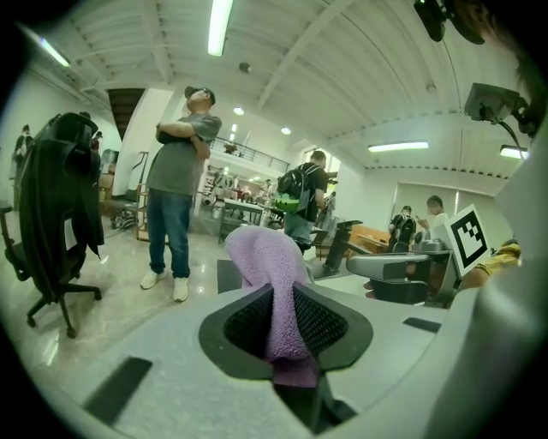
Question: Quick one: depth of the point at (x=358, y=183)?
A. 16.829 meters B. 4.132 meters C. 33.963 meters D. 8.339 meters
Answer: B

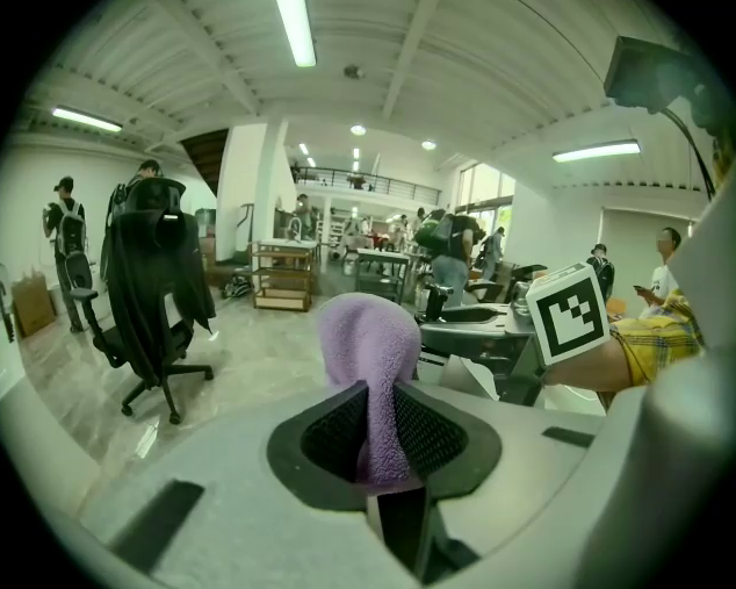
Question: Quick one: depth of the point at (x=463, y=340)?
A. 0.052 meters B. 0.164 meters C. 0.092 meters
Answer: B

